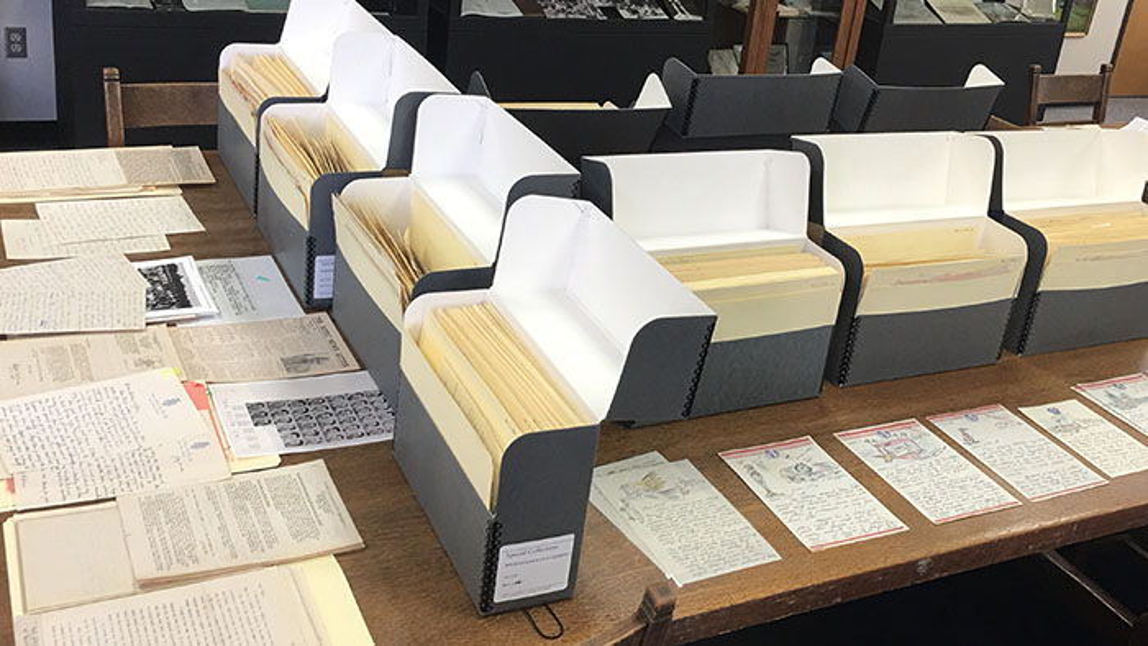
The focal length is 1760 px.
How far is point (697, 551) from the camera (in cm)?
198.2
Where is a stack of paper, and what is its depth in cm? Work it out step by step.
Location: (496, 376)
Edges: (428, 312), (551, 428)
Size in pixels = sqrt((551 - 428)^2 + (428 - 312)^2) = 169 px
True size: about 18.2 cm
Depth = focal length * true size / size in pixels = 1760 * 18.2 / 169 = 189.5 cm
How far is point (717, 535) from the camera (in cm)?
201.5
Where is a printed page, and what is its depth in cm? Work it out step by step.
Location: (235, 523)
Edges: (127, 540), (346, 510)
Size in pixels = sqrt((346 - 127)^2 + (540 - 510)^2) = 221 px
True size: about 23.8 cm
Depth = focal length * true size / size in pixels = 1760 * 23.8 / 221 = 189.5 cm
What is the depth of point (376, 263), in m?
2.087
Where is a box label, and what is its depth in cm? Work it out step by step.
Location: (533, 568)
Edges: (494, 587), (573, 548)
Size in pixels = sqrt((573 - 494)^2 + (587 - 548)^2) = 88 px
True size: about 9.0 cm
Depth = focal length * true size / size in pixels = 1760 * 9.0 / 88 = 180.0 cm
